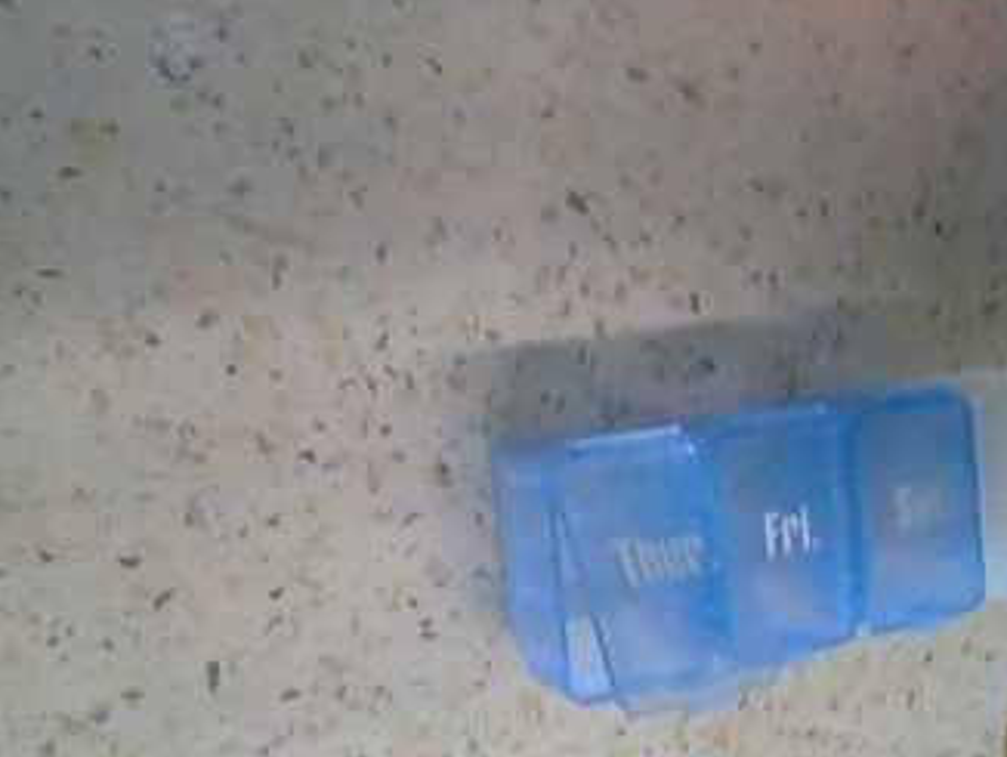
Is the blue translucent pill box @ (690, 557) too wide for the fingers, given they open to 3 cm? Yep
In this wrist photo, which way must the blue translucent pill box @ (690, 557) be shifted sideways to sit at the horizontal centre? Left
